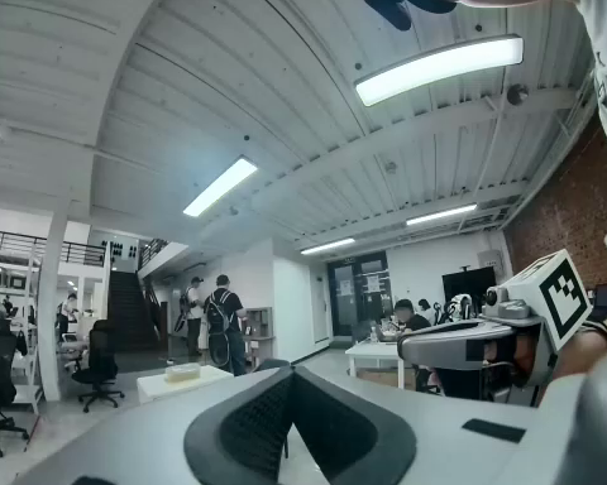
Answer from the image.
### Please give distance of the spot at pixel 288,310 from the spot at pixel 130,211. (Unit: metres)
3.59

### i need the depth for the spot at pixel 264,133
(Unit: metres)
1.80

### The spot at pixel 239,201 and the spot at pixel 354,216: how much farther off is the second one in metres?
0.86

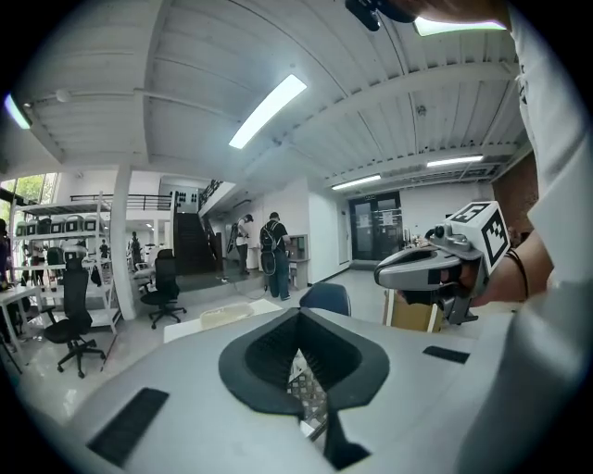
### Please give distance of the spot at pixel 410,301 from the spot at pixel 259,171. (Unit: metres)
3.55

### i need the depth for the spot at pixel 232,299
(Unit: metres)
2.69

